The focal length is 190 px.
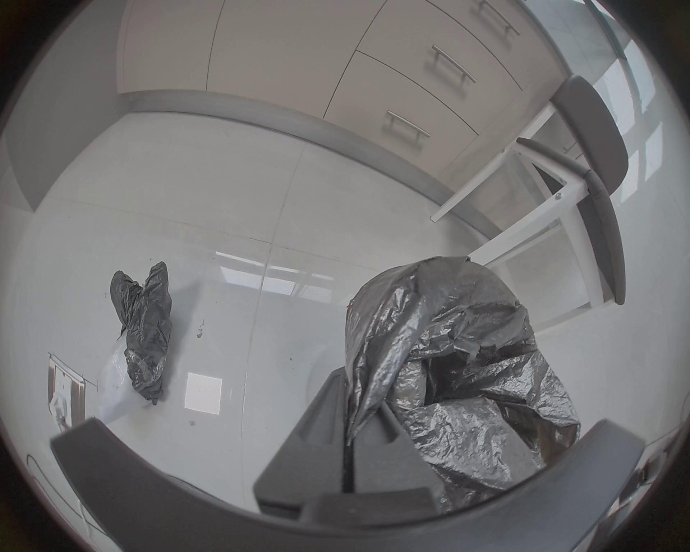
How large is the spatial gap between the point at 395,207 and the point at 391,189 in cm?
9.8

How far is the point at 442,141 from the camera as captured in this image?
18.77 inches

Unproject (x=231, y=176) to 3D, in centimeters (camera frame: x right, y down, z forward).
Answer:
(-26.8, -23.8, 36.6)

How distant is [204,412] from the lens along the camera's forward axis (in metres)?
0.183

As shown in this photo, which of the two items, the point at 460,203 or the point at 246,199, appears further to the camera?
the point at 460,203

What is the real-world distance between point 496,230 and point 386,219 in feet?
2.601

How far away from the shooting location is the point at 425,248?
563 mm

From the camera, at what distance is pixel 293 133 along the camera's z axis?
20.77 inches

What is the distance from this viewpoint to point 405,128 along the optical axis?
18.10 inches

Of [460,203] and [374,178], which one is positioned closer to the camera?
[374,178]

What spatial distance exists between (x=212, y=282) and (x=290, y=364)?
0.604 feet

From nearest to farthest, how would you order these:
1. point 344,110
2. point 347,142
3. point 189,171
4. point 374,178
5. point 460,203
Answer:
point 189,171 < point 344,110 < point 347,142 < point 374,178 < point 460,203

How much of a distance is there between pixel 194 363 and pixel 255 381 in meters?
0.095

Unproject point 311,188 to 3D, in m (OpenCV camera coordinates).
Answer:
(-0.087, -0.232, 0.457)

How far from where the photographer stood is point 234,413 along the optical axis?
20.2 cm

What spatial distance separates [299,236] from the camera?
377 millimetres

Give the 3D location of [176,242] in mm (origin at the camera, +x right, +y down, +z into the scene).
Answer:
(-300, -60, 259)

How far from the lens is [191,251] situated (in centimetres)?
26.7

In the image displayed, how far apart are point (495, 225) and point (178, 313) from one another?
122.2 cm

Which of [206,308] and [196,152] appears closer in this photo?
[206,308]

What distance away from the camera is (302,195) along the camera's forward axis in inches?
16.99

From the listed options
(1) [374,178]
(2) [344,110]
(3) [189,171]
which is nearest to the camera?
(3) [189,171]

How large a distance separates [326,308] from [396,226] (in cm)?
34.8
